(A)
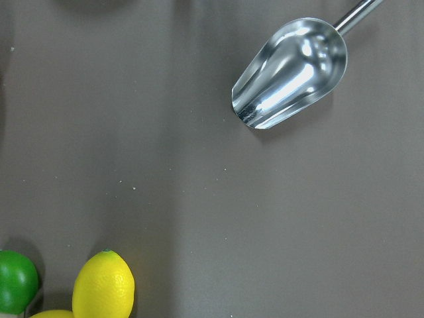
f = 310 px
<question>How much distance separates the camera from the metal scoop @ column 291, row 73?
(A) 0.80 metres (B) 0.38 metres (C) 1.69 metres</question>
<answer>B</answer>
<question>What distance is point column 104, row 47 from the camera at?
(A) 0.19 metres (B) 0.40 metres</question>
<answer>B</answer>
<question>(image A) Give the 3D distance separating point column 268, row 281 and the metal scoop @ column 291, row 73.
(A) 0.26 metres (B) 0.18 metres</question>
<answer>A</answer>
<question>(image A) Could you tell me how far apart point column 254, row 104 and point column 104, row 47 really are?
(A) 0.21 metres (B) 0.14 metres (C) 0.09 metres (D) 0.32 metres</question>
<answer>A</answer>
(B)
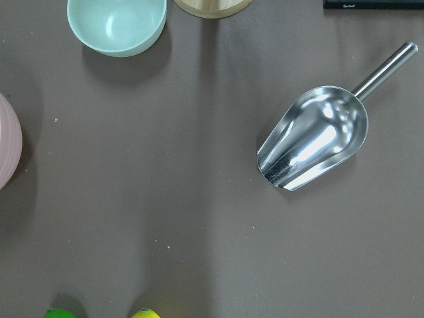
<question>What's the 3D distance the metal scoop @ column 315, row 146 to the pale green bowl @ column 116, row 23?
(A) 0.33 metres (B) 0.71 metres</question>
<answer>A</answer>
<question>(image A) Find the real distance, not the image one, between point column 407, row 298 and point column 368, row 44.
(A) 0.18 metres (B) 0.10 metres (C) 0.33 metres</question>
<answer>C</answer>
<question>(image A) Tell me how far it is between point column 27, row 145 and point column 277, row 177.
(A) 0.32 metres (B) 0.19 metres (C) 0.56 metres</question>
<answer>A</answer>
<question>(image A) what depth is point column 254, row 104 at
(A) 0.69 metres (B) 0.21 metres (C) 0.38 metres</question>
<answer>C</answer>
